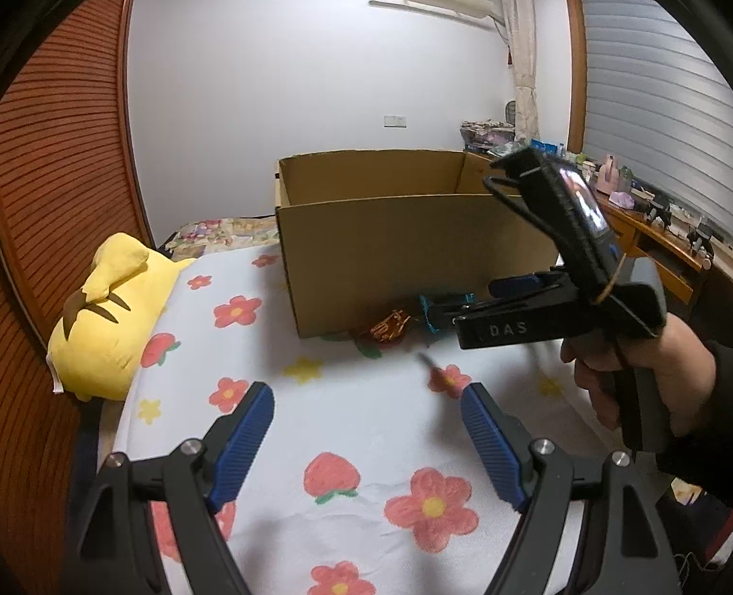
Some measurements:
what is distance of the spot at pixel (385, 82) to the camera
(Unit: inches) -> Close to 66 inches.
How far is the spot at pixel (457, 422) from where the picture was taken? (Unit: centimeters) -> It's about 19 centimeters away.
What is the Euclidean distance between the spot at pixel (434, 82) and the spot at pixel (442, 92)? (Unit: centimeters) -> I get 10 centimeters.
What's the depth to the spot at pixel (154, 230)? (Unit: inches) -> Approximately 71 inches.
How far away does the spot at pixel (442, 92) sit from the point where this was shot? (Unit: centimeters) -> 180 centimeters or so.
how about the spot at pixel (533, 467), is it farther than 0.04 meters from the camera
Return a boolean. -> true
